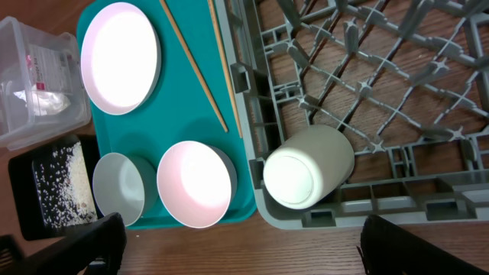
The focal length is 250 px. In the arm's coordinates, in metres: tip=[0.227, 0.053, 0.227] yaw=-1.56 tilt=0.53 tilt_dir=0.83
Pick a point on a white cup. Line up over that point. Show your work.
White cup: pixel (309, 164)
Where the gripper would land: (300, 168)
Gap right in the image: about 0.008 m
Gap up in the image: about 0.004 m
Image right, in the arm's axes = (cos(yaw), sin(yaw)) = (cos(-1.56), sin(-1.56)) = (0.011, -1.000)
Image up, in the arm's axes = (-sin(yaw), cos(yaw)) = (1.000, 0.011)
Move = gap right * image right + gap up * image up = 0.008 * (0.011, -1.000) + 0.004 * (1.000, 0.011) = (0.004, -0.008) m
Target = tip + move = (0.227, 0.053) + (0.004, -0.008) = (0.231, 0.045) m
Distance to move = sqrt(0.004^2 + (-0.008)^2) = 0.009 m
Lined up to begin with (within 0.02 m)? 0.009 < 0.02, so yes
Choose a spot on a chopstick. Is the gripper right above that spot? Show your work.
Chopstick: pixel (211, 99)
Where the gripper would land: (300, 168)
Gap right in the image: about -0.151 m
Gap up in the image: about 0.068 m
Image right, in the arm's axes = (cos(yaw), sin(yaw)) = (cos(-1.56), sin(-1.56)) = (0.011, -1.000)
Image up, in the arm's axes = (-sin(yaw), cos(yaw)) = (1.000, 0.011)
Move = gap right * image right + gap up * image up = -0.151 * (0.011, -1.000) + 0.068 * (1.000, 0.011) = (0.066, 0.152) m
Target = tip + move = (0.227, 0.053) + (0.066, 0.152) = (0.293, 0.205) m
Distance to move = sqrt(0.066^2 + 0.152^2) = 0.166 m
Lined up (within 0.02 m)? 0.166 >= 0.02, so no
